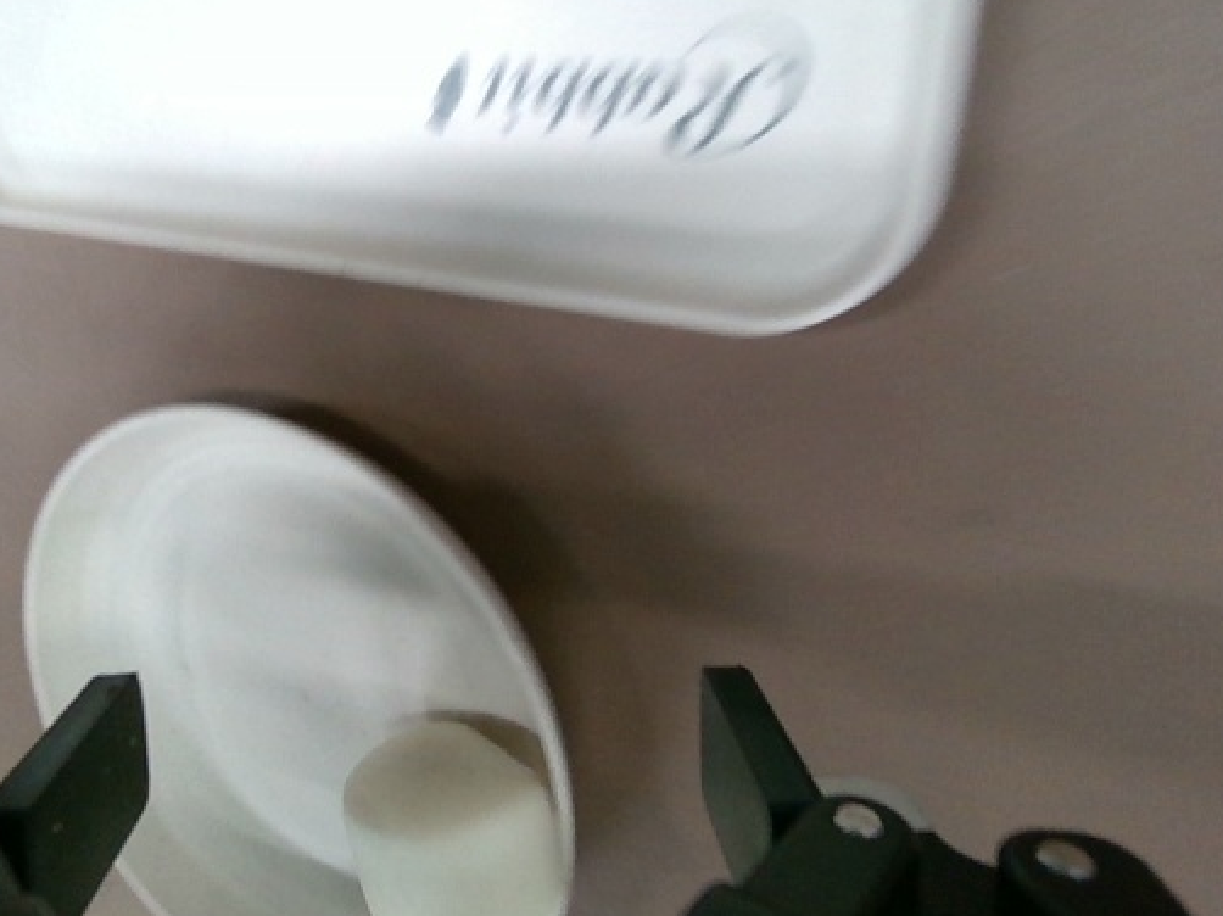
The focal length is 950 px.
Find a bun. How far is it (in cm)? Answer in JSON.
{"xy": [444, 805], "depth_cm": 23.8}
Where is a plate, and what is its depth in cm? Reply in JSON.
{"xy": [225, 607], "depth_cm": 29.4}
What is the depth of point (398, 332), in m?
0.25
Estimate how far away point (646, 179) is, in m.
0.20
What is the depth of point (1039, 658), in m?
0.19
